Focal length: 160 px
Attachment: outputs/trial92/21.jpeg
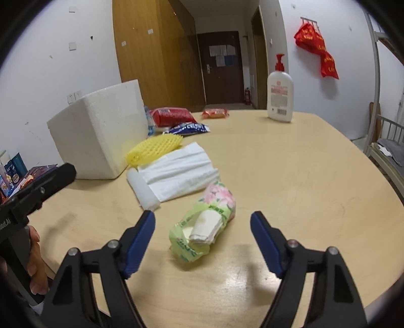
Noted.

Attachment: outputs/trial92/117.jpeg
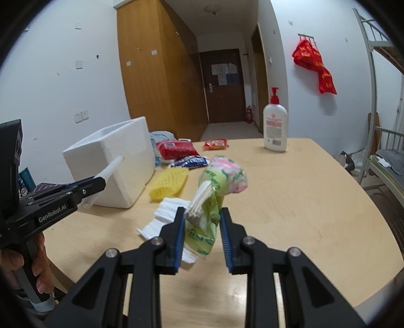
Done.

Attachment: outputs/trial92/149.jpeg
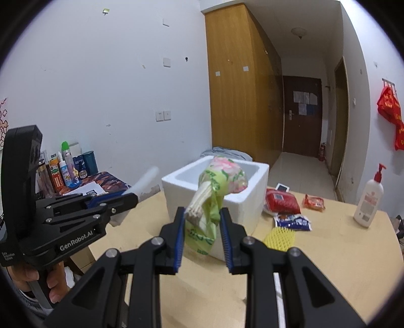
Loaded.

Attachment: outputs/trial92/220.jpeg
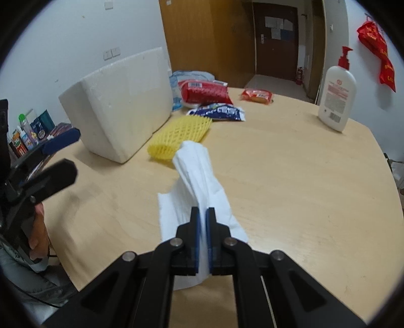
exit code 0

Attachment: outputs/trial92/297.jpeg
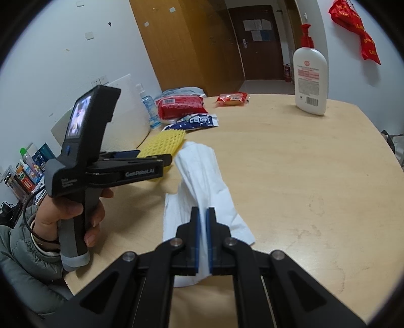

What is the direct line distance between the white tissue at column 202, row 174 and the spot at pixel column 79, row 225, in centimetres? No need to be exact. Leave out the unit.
15
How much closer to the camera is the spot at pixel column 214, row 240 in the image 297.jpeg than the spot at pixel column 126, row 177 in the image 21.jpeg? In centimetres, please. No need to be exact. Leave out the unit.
18
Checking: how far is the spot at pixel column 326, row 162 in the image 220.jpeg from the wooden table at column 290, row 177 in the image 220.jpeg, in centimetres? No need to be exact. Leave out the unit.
9
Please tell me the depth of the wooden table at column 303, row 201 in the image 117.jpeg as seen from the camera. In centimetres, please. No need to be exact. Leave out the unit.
25
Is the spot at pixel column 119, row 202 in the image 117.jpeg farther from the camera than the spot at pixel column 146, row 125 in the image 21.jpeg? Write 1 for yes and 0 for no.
0
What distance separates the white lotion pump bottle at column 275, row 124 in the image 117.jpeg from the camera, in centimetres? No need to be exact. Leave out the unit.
41
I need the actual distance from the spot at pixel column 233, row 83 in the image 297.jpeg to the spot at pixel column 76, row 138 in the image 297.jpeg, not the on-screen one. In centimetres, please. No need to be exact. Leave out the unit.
291
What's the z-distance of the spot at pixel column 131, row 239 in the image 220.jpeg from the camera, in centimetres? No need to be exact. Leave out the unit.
15
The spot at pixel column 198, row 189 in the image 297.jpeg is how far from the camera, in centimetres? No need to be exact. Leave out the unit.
13
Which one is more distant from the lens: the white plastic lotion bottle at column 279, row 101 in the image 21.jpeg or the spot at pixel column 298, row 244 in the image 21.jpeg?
white plastic lotion bottle at column 279, row 101 in the image 21.jpeg
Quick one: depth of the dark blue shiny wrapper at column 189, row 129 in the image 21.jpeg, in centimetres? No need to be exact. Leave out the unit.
36
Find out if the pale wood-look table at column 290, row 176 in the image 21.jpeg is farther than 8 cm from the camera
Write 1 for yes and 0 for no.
1
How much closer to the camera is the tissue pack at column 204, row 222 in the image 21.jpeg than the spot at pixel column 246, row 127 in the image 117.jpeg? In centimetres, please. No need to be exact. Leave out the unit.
334
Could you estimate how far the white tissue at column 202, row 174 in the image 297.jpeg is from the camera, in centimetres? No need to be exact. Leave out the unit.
14
